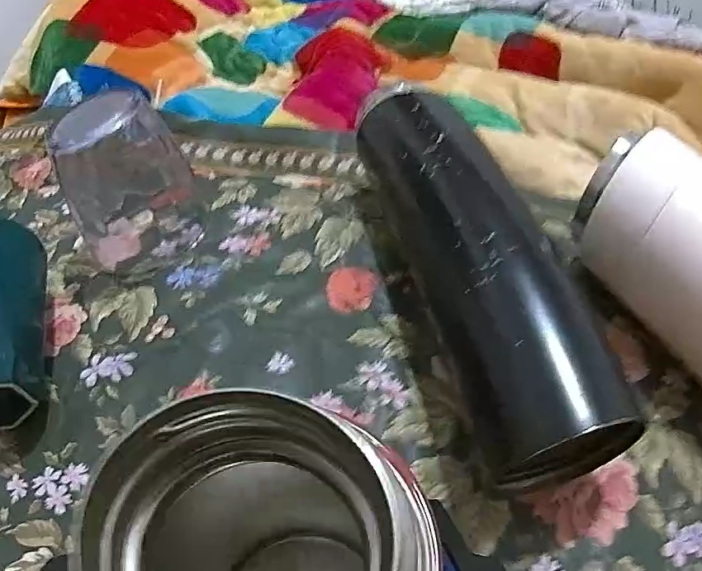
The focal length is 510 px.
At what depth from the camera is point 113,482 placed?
0.225 feet

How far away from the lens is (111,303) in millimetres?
239

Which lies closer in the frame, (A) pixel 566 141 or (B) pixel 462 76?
(A) pixel 566 141

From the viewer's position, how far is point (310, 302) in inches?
9.11

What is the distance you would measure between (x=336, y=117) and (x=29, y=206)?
0.28m

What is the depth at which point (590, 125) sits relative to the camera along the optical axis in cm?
49.1

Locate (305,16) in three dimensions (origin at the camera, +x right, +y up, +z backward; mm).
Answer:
(-51, 415, -706)

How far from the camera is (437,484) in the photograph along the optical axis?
0.18 m

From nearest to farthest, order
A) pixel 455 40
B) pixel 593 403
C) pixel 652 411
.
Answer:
pixel 593 403 < pixel 652 411 < pixel 455 40

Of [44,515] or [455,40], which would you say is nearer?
[44,515]

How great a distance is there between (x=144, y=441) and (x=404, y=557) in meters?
0.04

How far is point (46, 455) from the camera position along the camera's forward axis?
0.596 feet

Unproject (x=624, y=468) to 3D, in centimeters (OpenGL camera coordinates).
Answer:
(11.5, -6.8, -17.9)

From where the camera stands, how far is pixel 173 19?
1.932ft

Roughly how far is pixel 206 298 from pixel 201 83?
419mm

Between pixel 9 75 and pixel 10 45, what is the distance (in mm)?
871

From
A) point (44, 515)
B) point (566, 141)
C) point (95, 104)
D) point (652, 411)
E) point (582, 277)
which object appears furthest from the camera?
point (566, 141)

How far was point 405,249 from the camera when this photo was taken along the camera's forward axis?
21.7cm

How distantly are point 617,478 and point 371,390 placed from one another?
0.360ft

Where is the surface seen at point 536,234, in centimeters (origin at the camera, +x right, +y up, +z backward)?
(6.9, 2.1, -18.2)

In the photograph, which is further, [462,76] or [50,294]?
[462,76]

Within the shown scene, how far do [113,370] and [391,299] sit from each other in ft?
0.42

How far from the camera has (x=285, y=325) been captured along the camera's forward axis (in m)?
0.22
